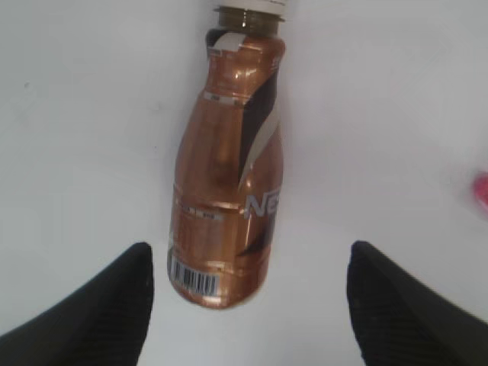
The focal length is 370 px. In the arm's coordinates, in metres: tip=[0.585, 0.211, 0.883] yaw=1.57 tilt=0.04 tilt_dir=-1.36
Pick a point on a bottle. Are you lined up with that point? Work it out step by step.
Bottle: pixel (229, 160)
Going straight down, the gripper lands at: (256, 191)
Gap right in the image ≈ -0.012 m
Gap up in the image ≈ 0.014 m
Image right, in the arm's axes = (cos(yaw), sin(yaw)) = (cos(1.57), sin(1.57)) = (0.001, 1.000)
Image up, in the arm's axes = (-sin(yaw), cos(yaw)) = (-1.000, 0.001)
Move = gap right · image right + gap up · image up = -0.012 · (0.001, 1.000) + 0.014 · (-1.000, 0.001) = (-0.014, -0.012) m
Goal = tip + move = (0.585, 0.211) + (-0.014, -0.012) = (0.571, 0.199) m
Distance to move = √((-0.014)² + (-0.012)²) = 0.018 m
Lined up (within 0.02 m)? 0.018 < 0.02, so yes
